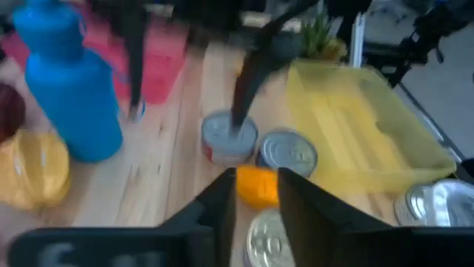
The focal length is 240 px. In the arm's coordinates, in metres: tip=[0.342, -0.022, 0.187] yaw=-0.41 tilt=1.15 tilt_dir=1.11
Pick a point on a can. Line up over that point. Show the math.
Can: pixel (230, 139)
Spot straight below the gripper: below the picture
Gap right in the picture ≈ -0.003 m
Gap up in the picture ≈ 0.182 m
Picture right, in the arm's axes = (cos(yaw), sin(yaw)) = (cos(-0.41), sin(-0.41)) = (0.917, -0.399)
Picture up, in the arm's axes = (-sin(yaw), cos(yaw)) = (0.399, 0.917)
Move = gap right · picture right + gap up · picture up = -0.003 · (0.917, -0.399) + 0.182 · (0.399, 0.917) = (0.070, 0.168) m
Goal = tip + move = (0.342, -0.022) + (0.070, 0.168) = (0.412, 0.146) m
Distance to move = √(0.070² + 0.168²) = 0.182 m
Lined up before moving (within 0.02 m)? 0.182 ≥ 0.02, so no
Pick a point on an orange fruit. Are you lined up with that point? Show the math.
Orange fruit: pixel (255, 185)
Spot straight below the gripper: below the picture
Gap right in the picture ≈ 0.029 m
Gap up in the picture ≈ 0.100 m
Picture right, in the arm's axes = (cos(yaw), sin(yaw)) = (cos(-0.41), sin(-0.41)) = (0.917, -0.399)
Picture up, in the arm's axes = (-sin(yaw), cos(yaw)) = (0.399, 0.917)
Move = gap right · picture right + gap up · picture up = 0.029 · (0.917, -0.399) + 0.100 · (0.399, 0.917) = (0.066, 0.080) m
Goal = tip + move = (0.342, -0.022) + (0.066, 0.080) = (0.408, 0.058) m
Distance to move = √(0.066² + 0.080²) = 0.104 m
Lined up (within 0.02 m)? 0.104 ≥ 0.02, so no
